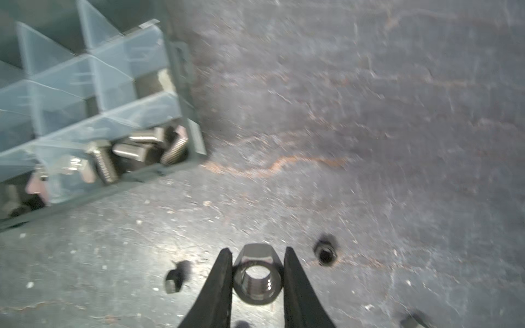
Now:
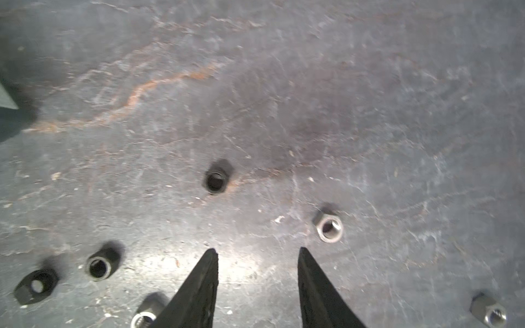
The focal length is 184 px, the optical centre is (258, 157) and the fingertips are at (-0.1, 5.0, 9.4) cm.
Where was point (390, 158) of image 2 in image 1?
[498, 294]
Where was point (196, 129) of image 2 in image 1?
[317, 204]
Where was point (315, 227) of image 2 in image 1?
out of view
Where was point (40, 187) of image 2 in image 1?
[194, 207]
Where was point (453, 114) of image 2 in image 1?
out of view
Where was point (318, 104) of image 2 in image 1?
[432, 218]
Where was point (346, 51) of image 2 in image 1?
[470, 180]
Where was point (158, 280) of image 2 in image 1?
[252, 314]
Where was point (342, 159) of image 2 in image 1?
[444, 276]
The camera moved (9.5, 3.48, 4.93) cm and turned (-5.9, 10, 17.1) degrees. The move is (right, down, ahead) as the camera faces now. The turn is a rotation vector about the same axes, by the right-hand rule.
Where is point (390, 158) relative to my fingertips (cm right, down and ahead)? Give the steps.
In image 1: (498, 294)
Lens distortion: small
Without the rotation = (498, 294) rotated by (5.9, -10, -17.1) degrees = (438, 192)
Shift in x = 438 - 390 = 48 px
Pixels from centre = 438 - 258 = 180 px
Depth = (focal length × move right - pixels from centre × move ahead) / shift = (184 × 9.5 - 180 × 4.93) / 48 = (1748 - 887.4) / 48 = 860.6 / 48 = 17.9 cm
Right of the camera = (x - centre x) × depth / focal length = (390 - 258) × 17.9 / 184 = 12.8 cm
Down from the camera = (y - centre y) × depth / focal length = (158 - 157) × 17.9 / 184 = 0.1 cm
Offset = (right, down, depth) - fingertips = (12.8, 0.1, 17.9) - (-0.1, 5.0, 9.4) = (12.9, -4.9, 8.5) cm
Between the fingers? no
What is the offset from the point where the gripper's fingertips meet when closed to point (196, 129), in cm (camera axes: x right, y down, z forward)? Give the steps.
In image 1: (317, 204)
Lens distortion: small
Without the rotation = (317, 204) rotated by (5.9, -10, -17.1) degrees = (291, 169)
Shift in x = 291 - 196 = 95 px
Pixels from centre = 291 - 258 = 33 px
Depth = (focal length × move right - pixels from centre × move ahead) / shift = (184 × 9.5 - 33 × 4.93) / 95 = (1748 - 162.69) / 95 = 1585.31 / 95 = 16.7 cm
Right of the camera ≈ -5.6 cm
Down from the camera ≈ -2.3 cm
Offset = (right, down, depth) - fingertips = (-5.6, -2.3, 16.7) - (-0.1, 5.0, 9.4) = (-5.5, -7.3, 7.3) cm
Between the fingers? no
